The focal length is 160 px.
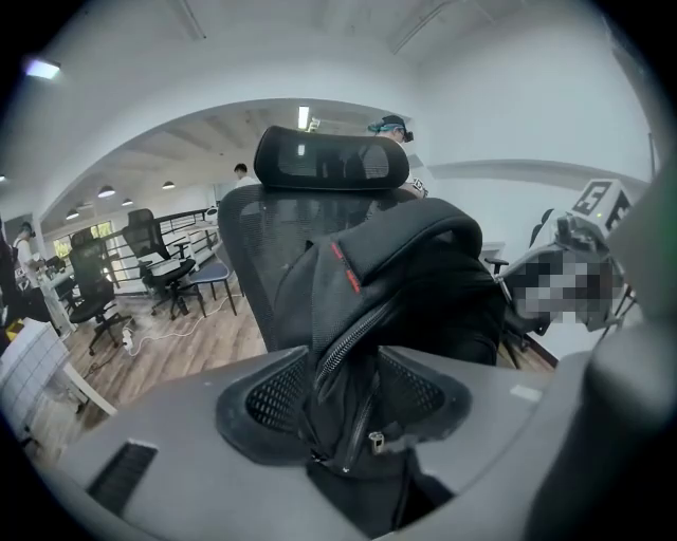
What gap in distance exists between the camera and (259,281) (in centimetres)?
29.7

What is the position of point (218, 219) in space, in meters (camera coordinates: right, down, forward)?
(-0.244, -0.099, 0.263)

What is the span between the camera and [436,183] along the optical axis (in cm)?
181.8

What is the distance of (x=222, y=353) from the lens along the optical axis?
38.11 inches

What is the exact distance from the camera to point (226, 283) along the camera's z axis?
3.954 feet

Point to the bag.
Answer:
(419, 280)

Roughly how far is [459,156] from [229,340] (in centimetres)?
286.4

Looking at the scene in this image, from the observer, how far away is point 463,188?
1.449 meters

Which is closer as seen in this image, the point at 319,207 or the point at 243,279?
the point at 243,279

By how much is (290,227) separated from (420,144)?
7.640ft

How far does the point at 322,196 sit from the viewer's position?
33.7cm

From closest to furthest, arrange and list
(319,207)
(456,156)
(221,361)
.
(319,207), (221,361), (456,156)

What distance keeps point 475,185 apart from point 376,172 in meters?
1.777

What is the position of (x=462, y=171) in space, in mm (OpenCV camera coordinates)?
(1385, -1122, 1399)

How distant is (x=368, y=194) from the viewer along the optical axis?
1.239ft

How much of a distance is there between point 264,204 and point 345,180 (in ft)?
0.623

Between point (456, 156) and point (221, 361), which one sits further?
point (456, 156)

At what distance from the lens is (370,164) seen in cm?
35.2
